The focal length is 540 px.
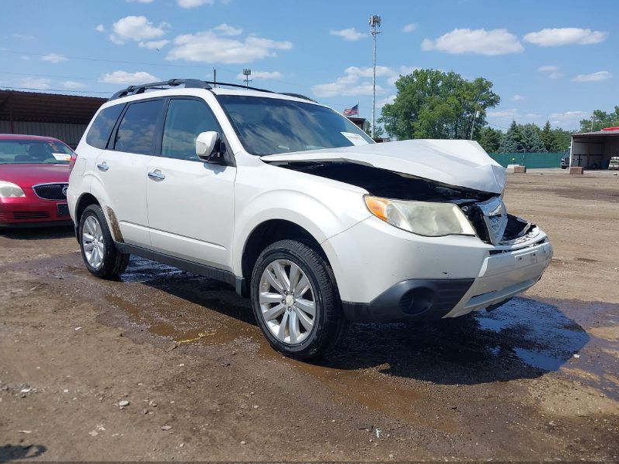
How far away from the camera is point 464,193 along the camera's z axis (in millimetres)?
3750

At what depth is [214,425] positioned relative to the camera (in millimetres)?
2897

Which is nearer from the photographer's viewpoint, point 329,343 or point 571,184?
point 329,343

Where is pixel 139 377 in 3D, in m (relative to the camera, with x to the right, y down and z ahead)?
(-1.08, 0.92, 3.45)

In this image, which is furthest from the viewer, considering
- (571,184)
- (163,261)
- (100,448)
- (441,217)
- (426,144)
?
(571,184)

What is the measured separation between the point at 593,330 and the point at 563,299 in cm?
99

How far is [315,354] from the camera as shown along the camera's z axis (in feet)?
11.8

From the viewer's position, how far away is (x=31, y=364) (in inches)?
144

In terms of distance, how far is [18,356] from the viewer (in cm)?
378

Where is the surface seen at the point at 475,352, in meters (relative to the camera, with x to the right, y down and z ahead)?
(1.24, 0.90, 4.02)

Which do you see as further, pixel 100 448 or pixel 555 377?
pixel 555 377

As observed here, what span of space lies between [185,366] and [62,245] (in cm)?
519

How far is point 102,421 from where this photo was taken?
2.92 m

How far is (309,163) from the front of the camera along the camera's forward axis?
3.78m

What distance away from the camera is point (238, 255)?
13.2 feet

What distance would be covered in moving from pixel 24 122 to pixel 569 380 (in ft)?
94.0

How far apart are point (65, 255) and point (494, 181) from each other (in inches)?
230

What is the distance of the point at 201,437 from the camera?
9.08ft

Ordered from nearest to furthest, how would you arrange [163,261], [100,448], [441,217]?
[100,448], [441,217], [163,261]

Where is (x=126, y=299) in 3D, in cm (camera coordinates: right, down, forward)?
(-176, 65, 523)

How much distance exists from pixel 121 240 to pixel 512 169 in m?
45.8

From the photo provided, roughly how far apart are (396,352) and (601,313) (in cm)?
236

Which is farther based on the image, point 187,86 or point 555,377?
point 187,86
